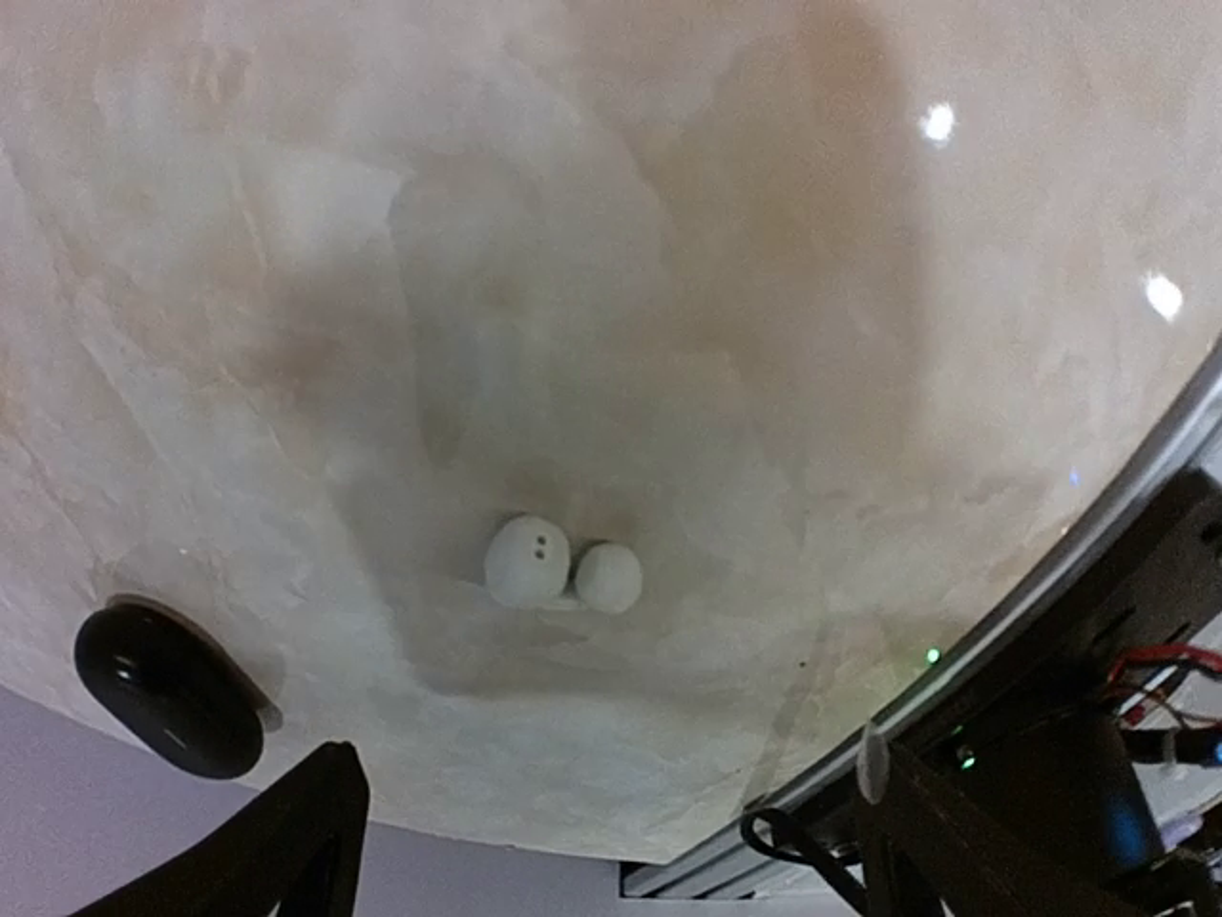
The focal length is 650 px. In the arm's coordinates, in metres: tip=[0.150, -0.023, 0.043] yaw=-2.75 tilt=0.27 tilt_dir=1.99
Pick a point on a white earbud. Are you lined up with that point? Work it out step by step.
White earbud: at (527, 558)
Spot straight below the gripper: (607, 622)
Error right in the picture ~ -0.013 m
Error up in the picture ~ 0.015 m
Picture right, in the arm's axes = (cos(yaw), sin(yaw)) = (cos(-2.75), sin(-2.75)) = (-0.924, -0.382)
Picture up, in the arm's axes = (-sin(yaw), cos(yaw)) = (0.382, -0.924)
Move = error right * picture right + error up * picture up = -0.013 * (-0.924, -0.382) + 0.015 * (0.382, -0.924) = (0.018, -0.009) m
Target = tip + move = (0.150, -0.023) + (0.018, -0.009) = (0.168, -0.032) m
Distance to move = sqrt(0.018**2 + (-0.009)**2) = 0.02012 m
Lined up (within 0.02 m)? 0.02012 >= 0.02, so no
